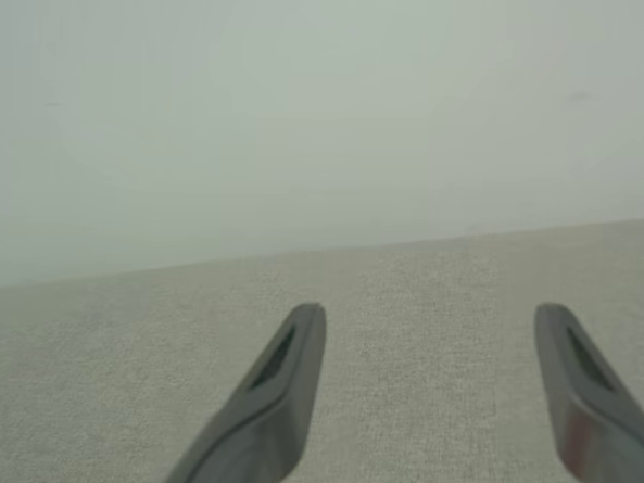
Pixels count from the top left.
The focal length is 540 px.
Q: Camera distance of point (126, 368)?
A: 43 centimeters.
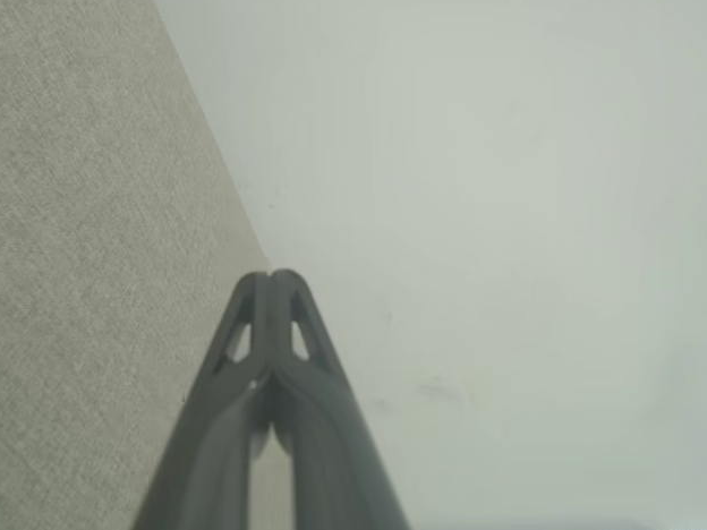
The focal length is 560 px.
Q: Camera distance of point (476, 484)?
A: 110 centimeters.
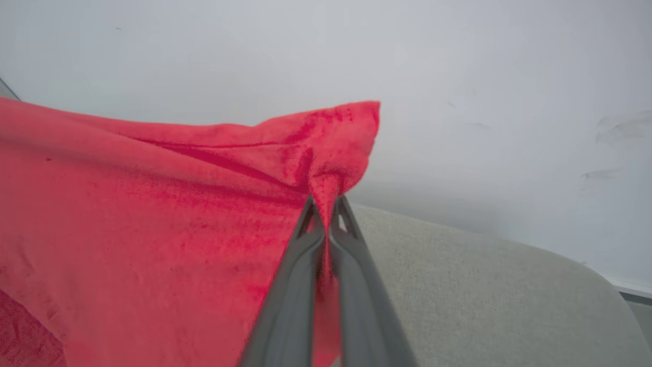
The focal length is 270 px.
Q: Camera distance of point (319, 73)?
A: 43 centimeters.
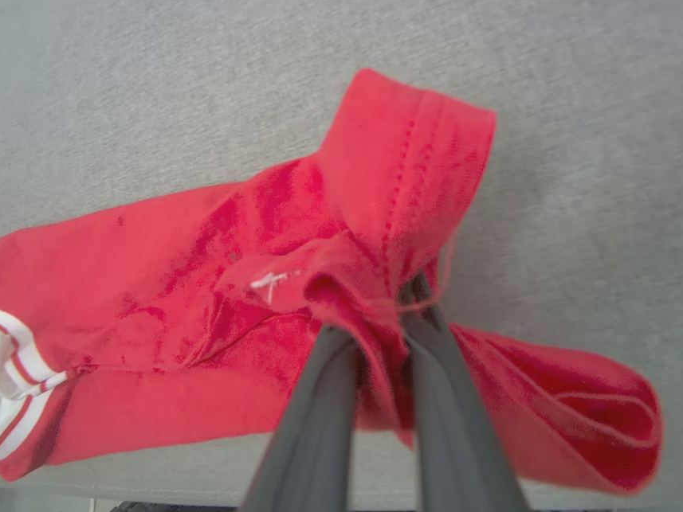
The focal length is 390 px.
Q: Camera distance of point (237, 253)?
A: 19 centimeters.
